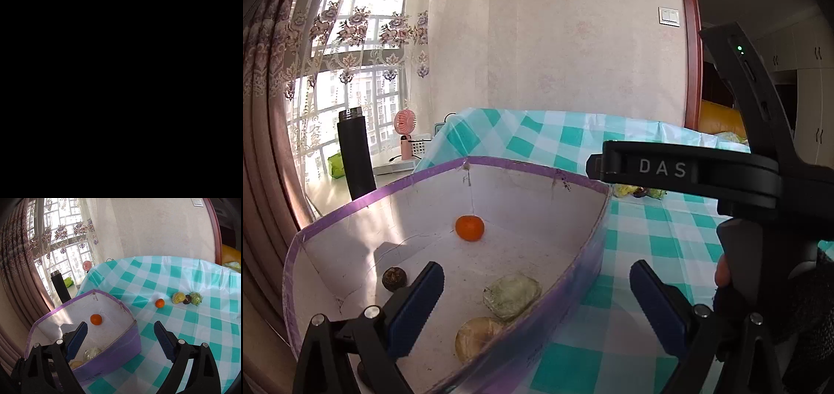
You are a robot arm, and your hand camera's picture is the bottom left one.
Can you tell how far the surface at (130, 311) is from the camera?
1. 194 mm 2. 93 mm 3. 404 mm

1.

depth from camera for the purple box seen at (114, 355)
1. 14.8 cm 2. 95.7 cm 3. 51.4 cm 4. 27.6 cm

1.

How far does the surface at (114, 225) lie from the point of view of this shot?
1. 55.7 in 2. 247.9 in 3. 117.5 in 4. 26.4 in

4.

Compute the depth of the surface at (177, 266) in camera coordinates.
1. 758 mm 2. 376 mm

2.

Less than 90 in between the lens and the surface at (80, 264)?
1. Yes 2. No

1.

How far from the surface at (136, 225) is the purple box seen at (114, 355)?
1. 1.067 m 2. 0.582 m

1.

